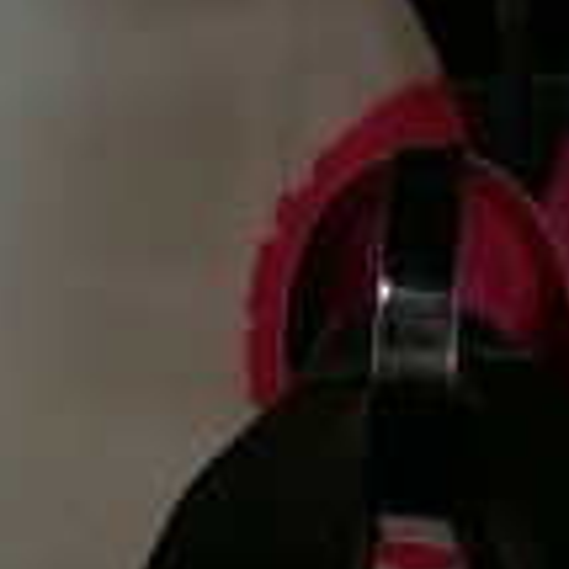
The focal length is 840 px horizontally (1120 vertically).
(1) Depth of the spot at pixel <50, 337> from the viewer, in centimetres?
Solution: 21 centimetres.
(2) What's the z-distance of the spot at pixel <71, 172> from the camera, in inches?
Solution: 8 inches.
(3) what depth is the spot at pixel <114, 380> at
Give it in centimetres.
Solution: 21 centimetres.
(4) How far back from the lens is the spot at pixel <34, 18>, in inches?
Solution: 9 inches.
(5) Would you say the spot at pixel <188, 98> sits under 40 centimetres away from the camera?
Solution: Yes.
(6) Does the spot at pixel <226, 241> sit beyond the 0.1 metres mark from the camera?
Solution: Yes.
